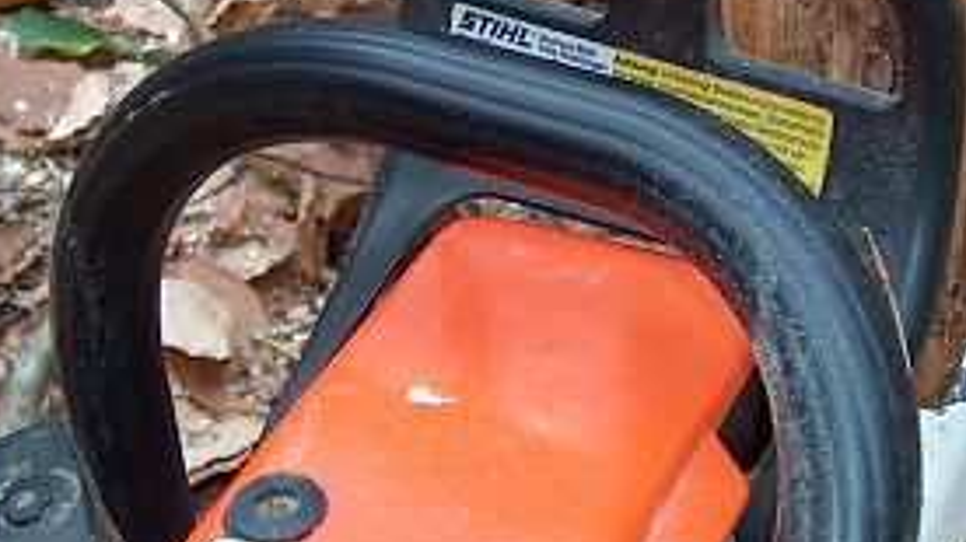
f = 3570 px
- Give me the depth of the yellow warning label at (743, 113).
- 0.869 m
